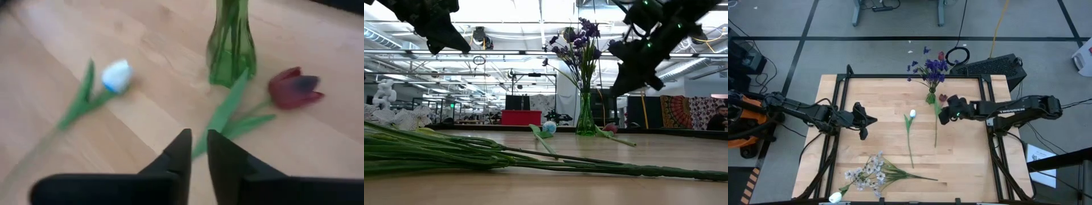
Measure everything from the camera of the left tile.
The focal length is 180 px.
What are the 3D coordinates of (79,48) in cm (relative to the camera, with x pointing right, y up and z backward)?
(-18.0, 9.5, -31.8)

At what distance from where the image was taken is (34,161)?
0.247 metres

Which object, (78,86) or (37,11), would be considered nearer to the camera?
(78,86)

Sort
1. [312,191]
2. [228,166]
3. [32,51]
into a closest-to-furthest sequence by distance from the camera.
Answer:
1. [312,191]
2. [228,166]
3. [32,51]

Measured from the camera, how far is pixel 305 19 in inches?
9.89

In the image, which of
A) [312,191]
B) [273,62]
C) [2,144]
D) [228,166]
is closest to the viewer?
[312,191]

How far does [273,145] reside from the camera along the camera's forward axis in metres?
0.197

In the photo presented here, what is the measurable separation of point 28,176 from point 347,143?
0.380m

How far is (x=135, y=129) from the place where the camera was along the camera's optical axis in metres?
0.236

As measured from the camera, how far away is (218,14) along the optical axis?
0.171 metres

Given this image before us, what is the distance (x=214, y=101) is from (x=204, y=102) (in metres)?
0.013

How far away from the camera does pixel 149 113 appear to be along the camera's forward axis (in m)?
0.242

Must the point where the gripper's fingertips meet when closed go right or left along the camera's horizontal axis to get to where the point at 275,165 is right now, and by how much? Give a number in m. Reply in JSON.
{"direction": "right", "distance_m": 0.086}

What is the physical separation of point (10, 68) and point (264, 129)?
44.1 cm

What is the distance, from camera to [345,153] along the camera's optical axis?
0.181 meters

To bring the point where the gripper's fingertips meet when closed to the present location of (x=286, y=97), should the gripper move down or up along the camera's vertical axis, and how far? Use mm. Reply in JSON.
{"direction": "up", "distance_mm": 25}

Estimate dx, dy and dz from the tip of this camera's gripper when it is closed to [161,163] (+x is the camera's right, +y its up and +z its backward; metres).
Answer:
(-0.018, -0.002, 0.046)

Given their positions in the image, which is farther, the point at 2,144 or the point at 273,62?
the point at 2,144

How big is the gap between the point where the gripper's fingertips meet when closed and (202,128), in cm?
11.2

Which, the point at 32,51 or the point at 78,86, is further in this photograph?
the point at 32,51

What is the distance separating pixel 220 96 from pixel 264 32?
117 mm

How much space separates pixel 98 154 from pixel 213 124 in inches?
5.89

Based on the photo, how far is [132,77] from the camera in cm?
27.0

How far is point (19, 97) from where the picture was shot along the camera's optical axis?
301 millimetres

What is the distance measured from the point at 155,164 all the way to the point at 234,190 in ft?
0.097

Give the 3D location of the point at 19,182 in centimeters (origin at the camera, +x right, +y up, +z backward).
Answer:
(-21.3, -10.5, -23.9)

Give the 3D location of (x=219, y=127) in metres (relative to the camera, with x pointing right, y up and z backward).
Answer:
(0.042, -0.027, -0.204)
